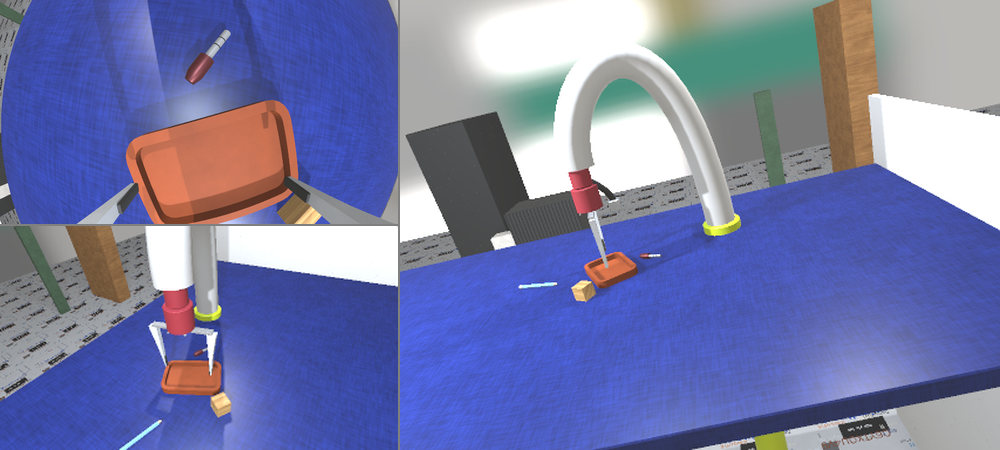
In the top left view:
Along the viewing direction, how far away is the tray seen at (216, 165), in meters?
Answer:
Close to 0.123 meters.
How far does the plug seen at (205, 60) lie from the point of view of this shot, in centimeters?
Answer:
I'd estimate 11.2 centimeters.
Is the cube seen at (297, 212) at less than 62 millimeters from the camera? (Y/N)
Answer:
N.
